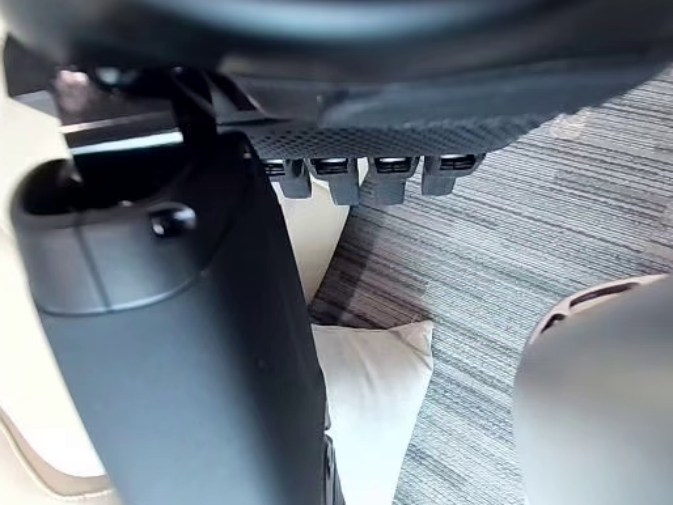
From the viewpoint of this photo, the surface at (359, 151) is 8.4 centimeters away.
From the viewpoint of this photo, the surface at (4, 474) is 40.6 centimeters away.
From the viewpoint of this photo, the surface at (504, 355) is 54.5 centimeters away.
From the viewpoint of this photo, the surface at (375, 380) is 49.2 centimeters away.
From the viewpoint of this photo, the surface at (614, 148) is 50.6 centimeters away.
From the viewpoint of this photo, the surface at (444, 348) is 58.7 centimeters away.
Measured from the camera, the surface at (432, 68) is 5.1 centimeters away.
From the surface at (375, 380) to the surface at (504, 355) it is 19.4 centimeters.
